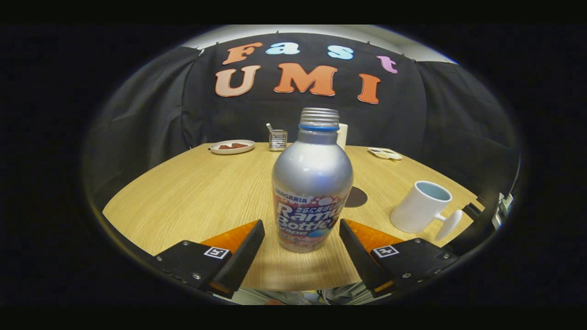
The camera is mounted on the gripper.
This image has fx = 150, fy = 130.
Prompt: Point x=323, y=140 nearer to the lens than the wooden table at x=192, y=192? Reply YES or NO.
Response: YES

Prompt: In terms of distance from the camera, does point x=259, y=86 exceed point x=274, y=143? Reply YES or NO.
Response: YES

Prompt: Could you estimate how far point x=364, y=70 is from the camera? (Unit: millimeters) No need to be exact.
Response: approximately 542 mm

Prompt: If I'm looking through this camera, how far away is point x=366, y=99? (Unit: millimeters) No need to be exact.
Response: approximately 620 mm

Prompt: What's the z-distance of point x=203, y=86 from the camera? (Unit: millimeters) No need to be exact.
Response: approximately 594 mm

